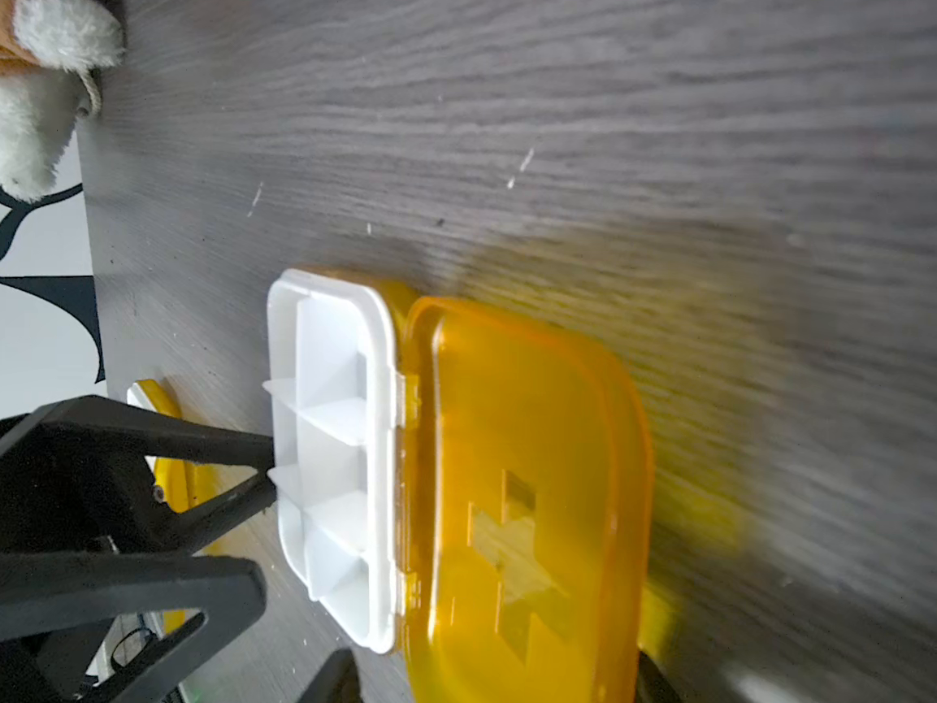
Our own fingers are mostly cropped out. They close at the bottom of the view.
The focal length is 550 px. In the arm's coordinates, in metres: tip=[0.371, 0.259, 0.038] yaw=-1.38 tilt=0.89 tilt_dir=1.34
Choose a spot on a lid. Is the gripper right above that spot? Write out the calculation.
Lid: at (530, 503)
Going straight down, the gripper lands at: (595, 618)
Error right in the image ≈ -0.004 m
Error up in the image ≈ 0.026 m
Image right, in the arm's axes = (cos(yaw), sin(yaw)) = (cos(-1.38), sin(-1.38)) = (0.190, -0.982)
Image up, in the arm's axes = (-sin(yaw), cos(yaw)) = (0.982, 0.190)
Move = error right · image right + error up · image up = -0.004 · (0.190, -0.982) + 0.026 · (0.982, 0.190) = (0.025, 0.009) m
Goal = tip + move = (0.371, 0.259) + (0.025, 0.009) = (0.396, 0.268) m
Length of the move = √(0.025² + 0.009²) = 0.027 m
Lined up (within 0.02 m)? 0.027 ≥ 0.02, so no
